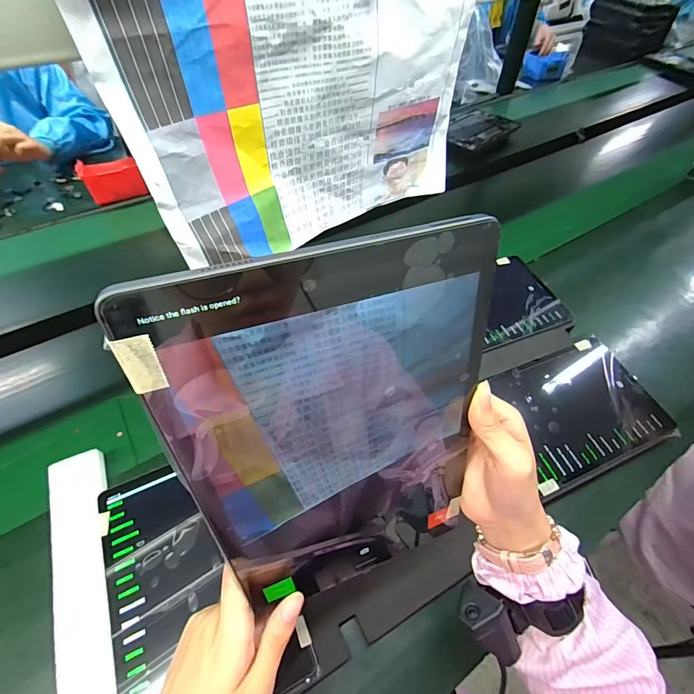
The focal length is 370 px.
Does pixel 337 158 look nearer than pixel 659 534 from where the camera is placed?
Yes

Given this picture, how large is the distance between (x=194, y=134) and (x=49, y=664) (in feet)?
1.57

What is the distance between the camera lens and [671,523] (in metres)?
0.56

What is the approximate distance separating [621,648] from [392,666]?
203mm

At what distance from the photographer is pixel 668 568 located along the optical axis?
58.1 cm

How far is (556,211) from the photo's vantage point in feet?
3.03

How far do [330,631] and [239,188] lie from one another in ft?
1.37

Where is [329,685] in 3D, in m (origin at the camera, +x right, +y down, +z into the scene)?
(-0.016, 0.323, 0.343)

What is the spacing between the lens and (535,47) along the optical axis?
1.68 meters

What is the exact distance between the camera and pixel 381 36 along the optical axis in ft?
0.91

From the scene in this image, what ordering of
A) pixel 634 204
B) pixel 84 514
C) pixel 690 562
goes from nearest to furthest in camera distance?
1. pixel 84 514
2. pixel 690 562
3. pixel 634 204

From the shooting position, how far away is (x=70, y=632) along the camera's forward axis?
0.35m

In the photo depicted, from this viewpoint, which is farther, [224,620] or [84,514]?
[84,514]

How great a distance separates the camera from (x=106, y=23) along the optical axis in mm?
202

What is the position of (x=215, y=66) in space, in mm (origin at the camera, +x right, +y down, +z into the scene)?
(-84, -179, 240)

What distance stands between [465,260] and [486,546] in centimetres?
22.6

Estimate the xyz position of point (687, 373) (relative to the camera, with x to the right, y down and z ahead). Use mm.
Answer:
(595, 47, 616)

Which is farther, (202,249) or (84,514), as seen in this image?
(84,514)

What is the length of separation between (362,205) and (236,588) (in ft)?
1.17

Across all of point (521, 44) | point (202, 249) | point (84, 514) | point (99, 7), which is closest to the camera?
point (99, 7)

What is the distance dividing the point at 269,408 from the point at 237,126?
22.0 cm

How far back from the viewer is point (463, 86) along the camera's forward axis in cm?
130.6

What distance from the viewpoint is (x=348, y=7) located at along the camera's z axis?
9.98 inches
